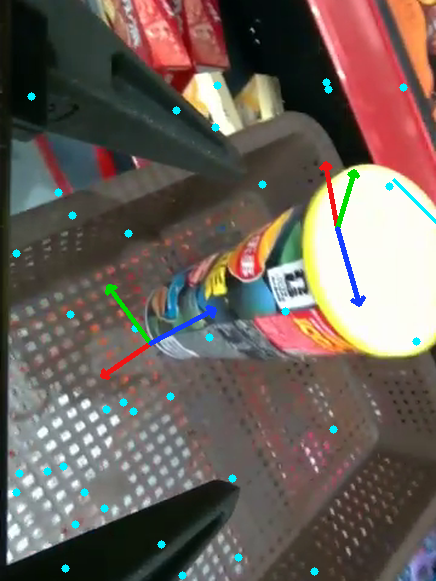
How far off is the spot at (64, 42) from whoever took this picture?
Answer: It's roughly 6.4 cm from the lens.
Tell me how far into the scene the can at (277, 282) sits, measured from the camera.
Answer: About 14.2 cm from the camera.
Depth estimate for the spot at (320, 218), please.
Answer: I'd estimate 12.4 cm.
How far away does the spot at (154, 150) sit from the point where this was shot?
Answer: Depth: 9.6 cm.
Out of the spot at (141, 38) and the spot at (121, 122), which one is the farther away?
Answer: Farther: the spot at (141, 38)
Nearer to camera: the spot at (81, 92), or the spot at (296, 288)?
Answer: Looks like the spot at (81, 92).
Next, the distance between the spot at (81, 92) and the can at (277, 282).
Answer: I get 9.2 cm.
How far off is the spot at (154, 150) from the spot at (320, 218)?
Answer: Somewhere around 5.6 cm.
